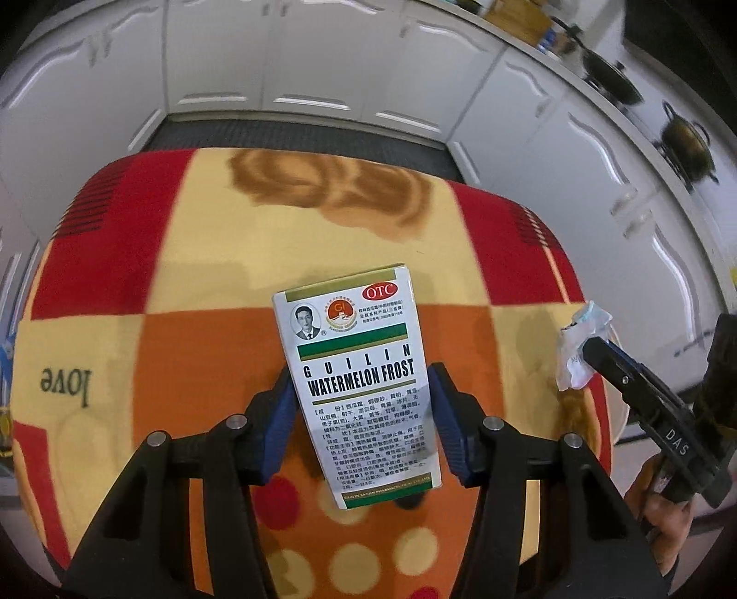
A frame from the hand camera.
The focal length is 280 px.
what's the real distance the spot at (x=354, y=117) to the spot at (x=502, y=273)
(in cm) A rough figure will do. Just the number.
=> 121
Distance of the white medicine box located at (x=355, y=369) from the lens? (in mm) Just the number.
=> 105
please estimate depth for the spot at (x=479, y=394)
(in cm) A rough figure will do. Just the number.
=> 18
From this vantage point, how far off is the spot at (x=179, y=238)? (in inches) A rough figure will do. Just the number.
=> 7
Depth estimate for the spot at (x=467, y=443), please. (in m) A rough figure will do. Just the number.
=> 0.07
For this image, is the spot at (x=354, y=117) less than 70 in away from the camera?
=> Yes
